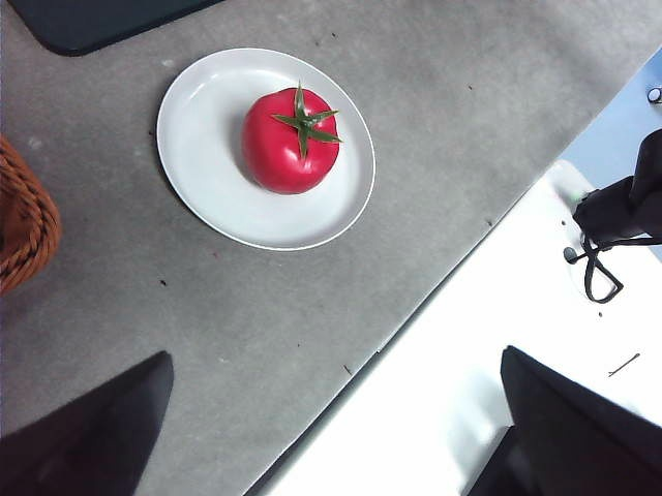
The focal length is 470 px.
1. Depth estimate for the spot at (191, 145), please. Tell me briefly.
It's about 38.4 centimetres away.
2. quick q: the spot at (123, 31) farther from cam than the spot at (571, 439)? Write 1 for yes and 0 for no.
1
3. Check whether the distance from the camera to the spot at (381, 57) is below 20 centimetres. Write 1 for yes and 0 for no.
0
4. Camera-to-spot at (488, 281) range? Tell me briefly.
That's 46.3 centimetres.
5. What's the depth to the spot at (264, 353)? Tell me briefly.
Estimated at 36.2 centimetres.
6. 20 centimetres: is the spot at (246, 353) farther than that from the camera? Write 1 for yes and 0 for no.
1
